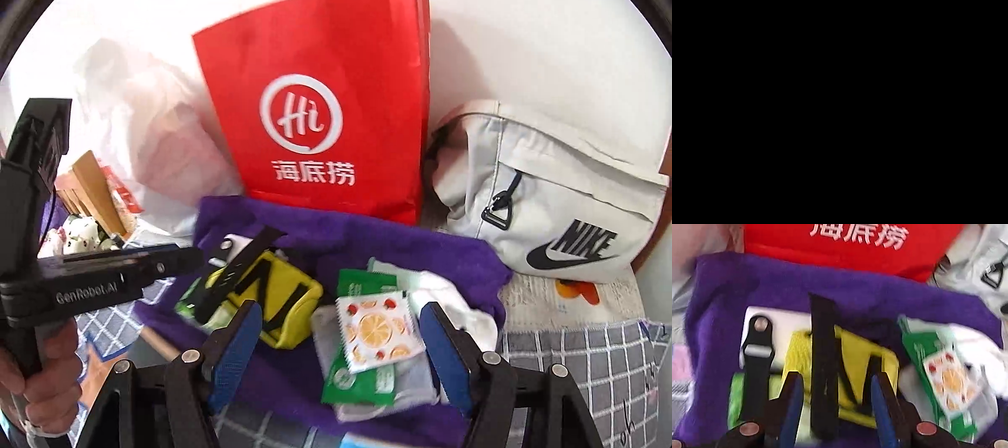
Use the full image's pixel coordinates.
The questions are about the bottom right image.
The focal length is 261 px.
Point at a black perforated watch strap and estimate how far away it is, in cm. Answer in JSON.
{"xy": [822, 357], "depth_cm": 19.0}
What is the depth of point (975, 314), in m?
0.318
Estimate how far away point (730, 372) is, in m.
0.196
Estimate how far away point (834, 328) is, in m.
0.218
